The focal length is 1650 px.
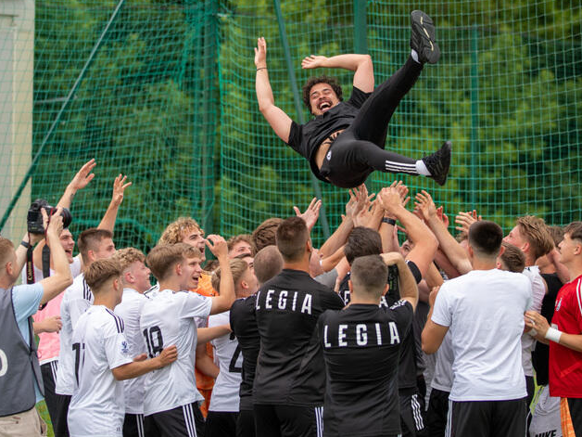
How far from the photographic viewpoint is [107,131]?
74.5ft

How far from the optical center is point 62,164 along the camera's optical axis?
72.5 feet

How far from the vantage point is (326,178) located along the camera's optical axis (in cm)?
1234

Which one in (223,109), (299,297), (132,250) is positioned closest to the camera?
(299,297)

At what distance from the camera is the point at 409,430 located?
32.3ft

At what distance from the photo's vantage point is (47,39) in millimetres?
23415

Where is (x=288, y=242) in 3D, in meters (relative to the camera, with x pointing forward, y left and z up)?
(9.54, 0.01, -0.14)

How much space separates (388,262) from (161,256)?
6.57 feet

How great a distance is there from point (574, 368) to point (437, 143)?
14887 millimetres

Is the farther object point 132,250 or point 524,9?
point 524,9

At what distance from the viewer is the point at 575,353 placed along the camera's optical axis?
10.5 m

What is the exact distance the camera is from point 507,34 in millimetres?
24667

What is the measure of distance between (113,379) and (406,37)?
53.0 feet

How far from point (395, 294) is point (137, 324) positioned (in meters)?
2.01

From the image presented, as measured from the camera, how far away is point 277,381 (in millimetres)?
9446

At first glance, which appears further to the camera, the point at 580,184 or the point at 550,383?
the point at 580,184

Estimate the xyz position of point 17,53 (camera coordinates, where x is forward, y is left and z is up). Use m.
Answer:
(22.75, 3.77, 2.27)

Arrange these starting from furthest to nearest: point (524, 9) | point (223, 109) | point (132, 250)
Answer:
1. point (524, 9)
2. point (223, 109)
3. point (132, 250)

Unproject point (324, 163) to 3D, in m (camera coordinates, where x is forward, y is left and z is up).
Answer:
(11.94, -0.25, 0.40)

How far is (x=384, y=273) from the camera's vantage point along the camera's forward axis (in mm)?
8606

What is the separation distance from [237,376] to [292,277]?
5.47 ft

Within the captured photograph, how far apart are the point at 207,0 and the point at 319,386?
10541mm

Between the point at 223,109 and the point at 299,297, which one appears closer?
the point at 299,297
